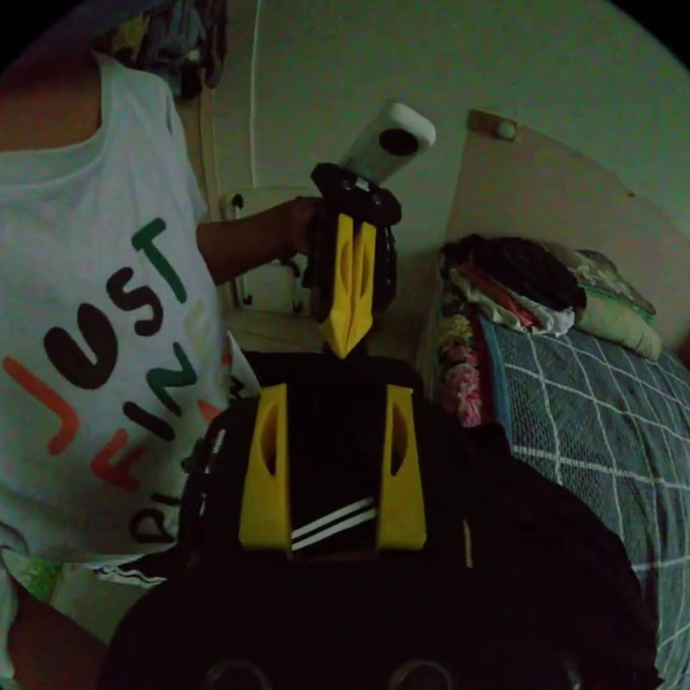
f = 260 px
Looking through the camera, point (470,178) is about 0.926 m away.
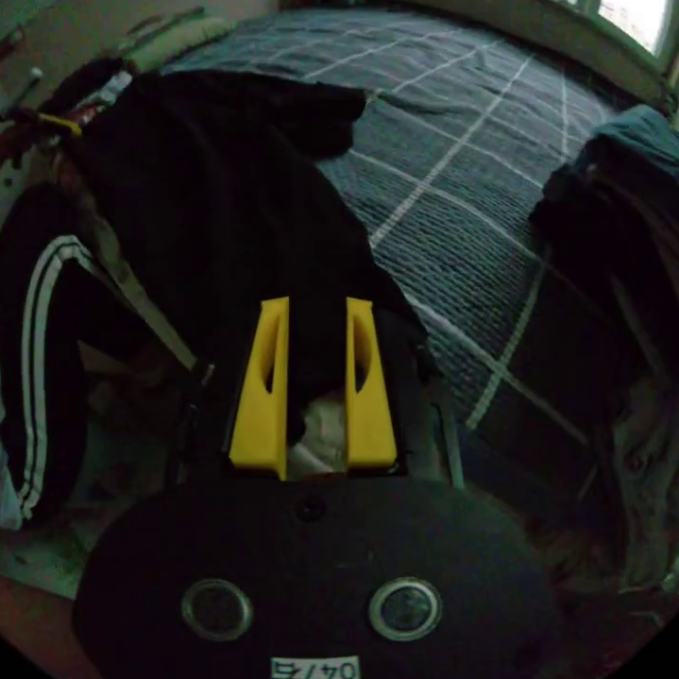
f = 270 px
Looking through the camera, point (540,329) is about 0.271 m away.
